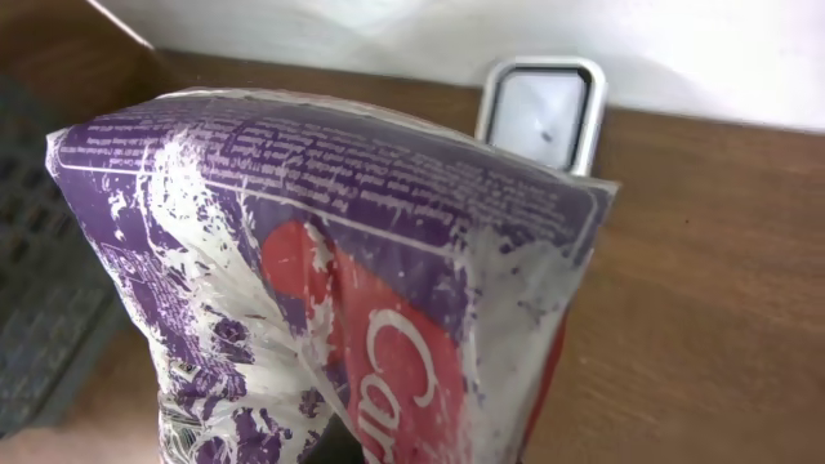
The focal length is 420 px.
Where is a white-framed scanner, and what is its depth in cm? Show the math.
Pixel: (540, 110)
Opposite edges: (483, 96), (601, 121)
Size in pixels = sqrt((601 - 483)^2 + (121 - 96)^2) = 121 px
Actual size ≈ 9.0 cm
Depth = focal length * actual size / size in pixels = 420 * 9.0 / 121 = 31.2 cm
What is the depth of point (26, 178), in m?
0.397
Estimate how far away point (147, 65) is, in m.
0.781
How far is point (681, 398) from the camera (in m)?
0.279
